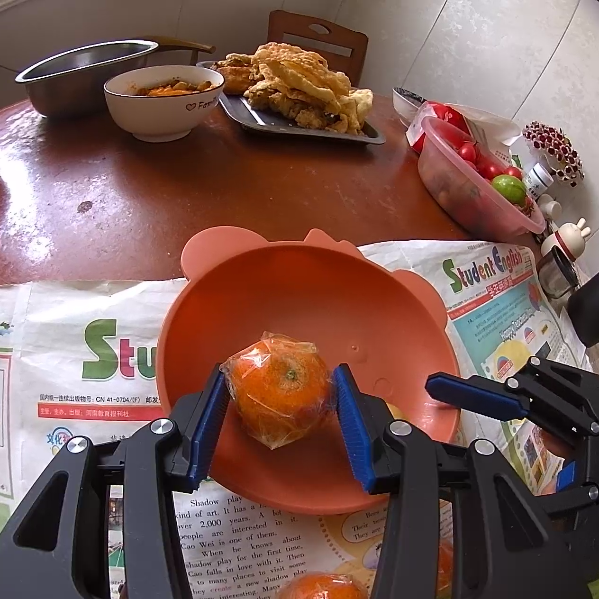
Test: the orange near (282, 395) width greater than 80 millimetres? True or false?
False

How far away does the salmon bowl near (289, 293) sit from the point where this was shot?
162 millimetres

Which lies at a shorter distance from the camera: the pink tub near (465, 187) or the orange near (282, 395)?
The orange

